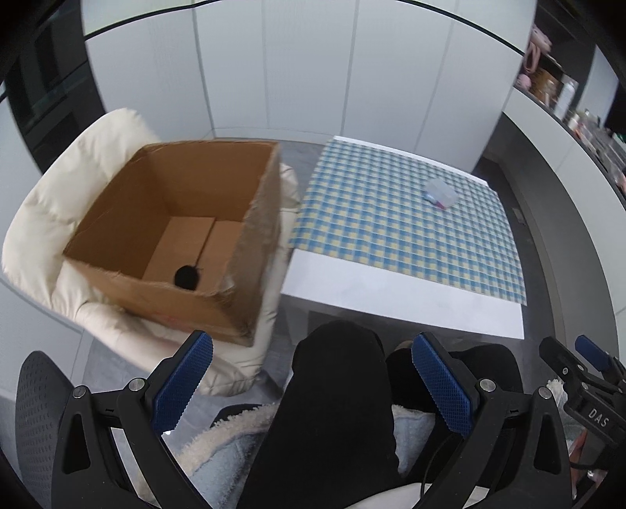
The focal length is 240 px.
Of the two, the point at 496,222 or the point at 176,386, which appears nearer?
the point at 176,386

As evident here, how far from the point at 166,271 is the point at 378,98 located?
129.2 centimetres

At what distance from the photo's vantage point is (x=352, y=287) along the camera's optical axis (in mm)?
416

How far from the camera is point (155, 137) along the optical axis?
0.458 m

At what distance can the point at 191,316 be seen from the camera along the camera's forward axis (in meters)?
0.278

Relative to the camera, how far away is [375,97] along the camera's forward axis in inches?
41.15

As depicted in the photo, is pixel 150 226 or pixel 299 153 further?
pixel 299 153

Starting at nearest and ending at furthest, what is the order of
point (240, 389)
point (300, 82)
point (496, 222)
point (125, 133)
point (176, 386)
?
point (176, 386) → point (240, 389) → point (125, 133) → point (496, 222) → point (300, 82)

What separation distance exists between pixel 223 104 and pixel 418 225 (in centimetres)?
142.9

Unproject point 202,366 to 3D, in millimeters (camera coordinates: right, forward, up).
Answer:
(-49, 94, -45)

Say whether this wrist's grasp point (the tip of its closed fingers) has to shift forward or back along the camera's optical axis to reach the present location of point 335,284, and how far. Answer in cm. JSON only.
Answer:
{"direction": "forward", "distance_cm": 28.8}

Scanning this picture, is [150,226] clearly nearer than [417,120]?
Yes

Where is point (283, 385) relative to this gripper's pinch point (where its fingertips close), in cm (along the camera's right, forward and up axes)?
(-9.3, 60.0, -36.3)

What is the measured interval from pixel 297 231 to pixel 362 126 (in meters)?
1.118

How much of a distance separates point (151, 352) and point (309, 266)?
30.2 centimetres

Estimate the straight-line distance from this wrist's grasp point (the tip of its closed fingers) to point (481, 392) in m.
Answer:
0.093

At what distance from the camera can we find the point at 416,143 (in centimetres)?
123.2

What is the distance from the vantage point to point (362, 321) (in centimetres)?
42.6

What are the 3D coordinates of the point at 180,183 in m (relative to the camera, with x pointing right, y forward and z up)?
(-0.276, 0.431, 0.173)

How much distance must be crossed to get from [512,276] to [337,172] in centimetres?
52.0

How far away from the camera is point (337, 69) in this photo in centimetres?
94.5

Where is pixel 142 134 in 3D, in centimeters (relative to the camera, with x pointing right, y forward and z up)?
(-42.1, 42.2, 32.6)

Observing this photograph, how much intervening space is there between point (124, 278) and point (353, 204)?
0.454m

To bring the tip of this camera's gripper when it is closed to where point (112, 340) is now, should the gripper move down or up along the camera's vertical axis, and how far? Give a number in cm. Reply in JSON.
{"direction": "down", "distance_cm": 8.1}

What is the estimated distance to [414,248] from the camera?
0.465 meters

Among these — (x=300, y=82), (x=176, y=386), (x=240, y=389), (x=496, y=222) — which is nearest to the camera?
(x=176, y=386)

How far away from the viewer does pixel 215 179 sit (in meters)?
0.421
